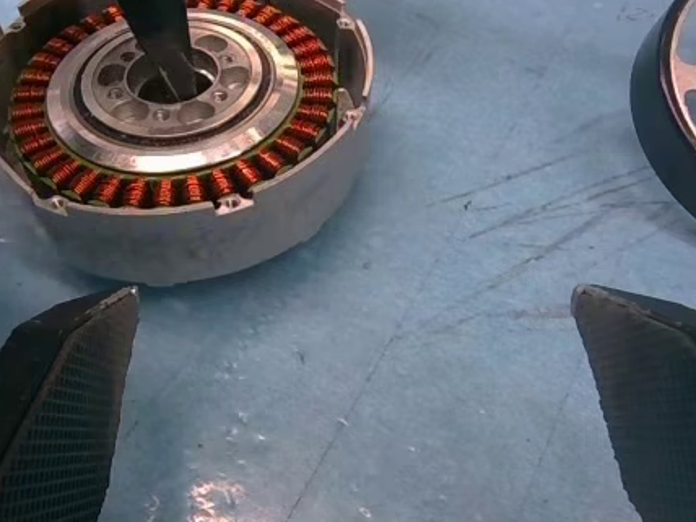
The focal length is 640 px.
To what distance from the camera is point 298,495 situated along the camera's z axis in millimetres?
129

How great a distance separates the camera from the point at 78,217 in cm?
12.5

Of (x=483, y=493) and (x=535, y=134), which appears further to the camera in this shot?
(x=535, y=134)

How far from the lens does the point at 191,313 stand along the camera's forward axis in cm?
14.9

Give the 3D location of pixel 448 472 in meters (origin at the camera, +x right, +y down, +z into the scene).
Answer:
(0.020, 0.042, 0.133)

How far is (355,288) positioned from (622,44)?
0.413ft

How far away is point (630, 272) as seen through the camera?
16.2 centimetres

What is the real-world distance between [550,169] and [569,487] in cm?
8.4

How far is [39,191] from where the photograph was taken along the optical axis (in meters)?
0.137

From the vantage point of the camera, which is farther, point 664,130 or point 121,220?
point 664,130

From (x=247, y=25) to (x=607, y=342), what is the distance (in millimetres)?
114

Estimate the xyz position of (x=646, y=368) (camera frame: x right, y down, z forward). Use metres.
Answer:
(0.038, 0.014, 0.088)

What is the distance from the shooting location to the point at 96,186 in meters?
0.133

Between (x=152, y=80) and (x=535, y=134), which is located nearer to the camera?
(x=152, y=80)

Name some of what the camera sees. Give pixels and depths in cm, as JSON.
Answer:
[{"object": "housing", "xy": [165, 134], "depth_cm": 13.8}]

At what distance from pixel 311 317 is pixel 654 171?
10.3 centimetres

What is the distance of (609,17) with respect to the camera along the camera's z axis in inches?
8.55

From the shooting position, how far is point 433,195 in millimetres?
172
